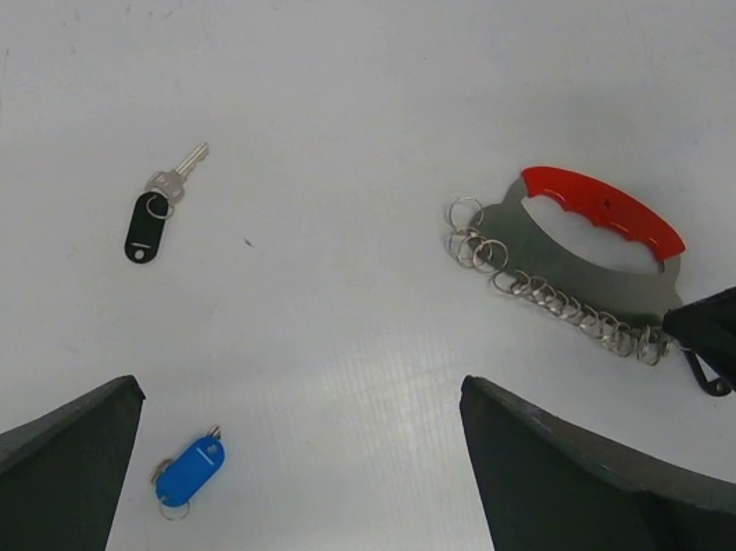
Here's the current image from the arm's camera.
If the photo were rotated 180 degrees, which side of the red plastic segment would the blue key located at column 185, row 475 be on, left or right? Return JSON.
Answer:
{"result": "right"}
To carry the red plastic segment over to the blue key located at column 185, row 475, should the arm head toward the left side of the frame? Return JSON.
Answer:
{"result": "yes"}
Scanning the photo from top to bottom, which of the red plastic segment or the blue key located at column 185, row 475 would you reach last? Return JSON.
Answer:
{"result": "the blue key"}
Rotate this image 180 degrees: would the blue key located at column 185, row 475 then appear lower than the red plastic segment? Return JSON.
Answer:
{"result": "no"}
